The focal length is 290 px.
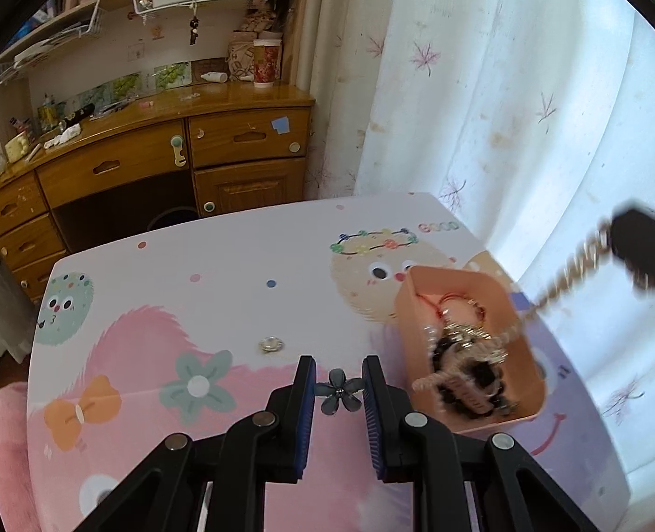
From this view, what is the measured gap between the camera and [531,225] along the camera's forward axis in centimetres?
33.2

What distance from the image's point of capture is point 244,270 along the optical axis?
0.325 metres

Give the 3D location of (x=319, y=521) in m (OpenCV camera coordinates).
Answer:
(-0.008, 0.191, 0.153)

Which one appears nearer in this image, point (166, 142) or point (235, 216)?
point (235, 216)

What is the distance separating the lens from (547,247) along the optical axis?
11.93 inches

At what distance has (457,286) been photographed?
0.317 m

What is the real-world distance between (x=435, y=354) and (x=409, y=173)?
1.272 feet

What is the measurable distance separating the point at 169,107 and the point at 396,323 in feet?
2.516

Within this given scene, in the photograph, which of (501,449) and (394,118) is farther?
(394,118)

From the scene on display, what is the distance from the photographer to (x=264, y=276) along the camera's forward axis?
32.1 centimetres

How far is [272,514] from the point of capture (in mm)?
153

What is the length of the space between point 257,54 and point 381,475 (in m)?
1.008

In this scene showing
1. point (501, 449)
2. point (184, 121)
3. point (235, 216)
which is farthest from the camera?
point (184, 121)

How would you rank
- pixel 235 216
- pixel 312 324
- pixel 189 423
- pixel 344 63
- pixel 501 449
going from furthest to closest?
pixel 344 63
pixel 235 216
pixel 312 324
pixel 189 423
pixel 501 449

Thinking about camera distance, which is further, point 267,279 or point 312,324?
point 267,279

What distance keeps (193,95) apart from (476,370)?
0.965 meters

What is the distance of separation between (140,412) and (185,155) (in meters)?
0.681

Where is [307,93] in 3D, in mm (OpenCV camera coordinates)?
(-61, -528, 761)

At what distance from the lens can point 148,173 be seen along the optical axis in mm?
656

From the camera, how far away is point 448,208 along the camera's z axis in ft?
1.600

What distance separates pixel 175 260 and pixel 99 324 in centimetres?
12.5

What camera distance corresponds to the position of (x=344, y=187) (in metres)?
0.686

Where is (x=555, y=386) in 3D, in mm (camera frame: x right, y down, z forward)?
(285, 142, 249)
